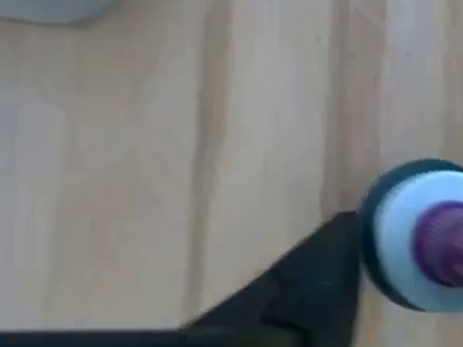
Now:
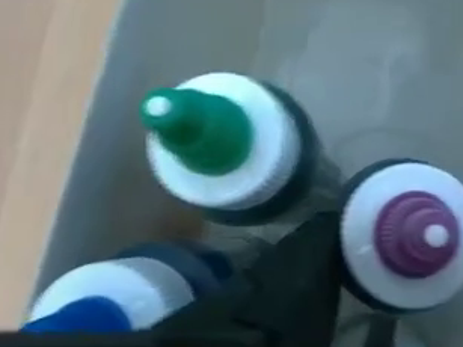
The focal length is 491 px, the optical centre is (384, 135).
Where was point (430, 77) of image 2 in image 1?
out of view
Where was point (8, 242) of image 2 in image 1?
out of view
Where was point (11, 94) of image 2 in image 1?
out of view
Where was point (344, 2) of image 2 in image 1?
out of view
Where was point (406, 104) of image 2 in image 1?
out of view
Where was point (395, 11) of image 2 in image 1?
out of view
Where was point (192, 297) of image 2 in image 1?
on the gripper
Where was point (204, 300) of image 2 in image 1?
on the gripper
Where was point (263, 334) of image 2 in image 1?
on the gripper
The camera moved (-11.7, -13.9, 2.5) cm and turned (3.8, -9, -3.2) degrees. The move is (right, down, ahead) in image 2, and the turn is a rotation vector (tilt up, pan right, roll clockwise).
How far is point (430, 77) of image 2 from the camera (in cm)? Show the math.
In image 1: out of view, so can't triangulate
Depth ≈ 19.8 cm
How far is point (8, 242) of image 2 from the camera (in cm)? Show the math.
In image 1: out of view, so can't triangulate
Depth ≈ 19.1 cm
